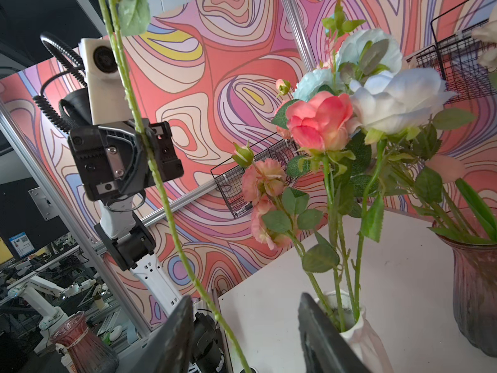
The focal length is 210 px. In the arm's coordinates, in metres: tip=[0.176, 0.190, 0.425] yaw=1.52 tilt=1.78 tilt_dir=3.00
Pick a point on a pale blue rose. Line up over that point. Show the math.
Pale blue rose: pixel (393, 56)
Spot straight below the gripper: below the picture
Offset right in the picture ≈ 0.225 m
Offset up in the picture ≈ 0.189 m
Picture right, in the arm's axes = (cos(yaw), sin(yaw)) = (cos(1.52), sin(1.52)) = (0.051, 0.999)
Picture up, in the arm's axes = (-sin(yaw), cos(yaw)) = (-0.999, 0.051)
Move = offset right * picture right + offset up * picture up = 0.225 * (0.051, 0.999) + 0.189 * (-0.999, 0.051) = (-0.177, 0.234) m
Target = tip + move = (0.176, 0.190) + (-0.177, 0.234) = (-0.001, 0.424) m
Length of the move = sqrt((-0.177)^2 + 0.234^2) = 0.293 m
Already lined up (within 0.02 m)? 0.293 >= 0.02, so no
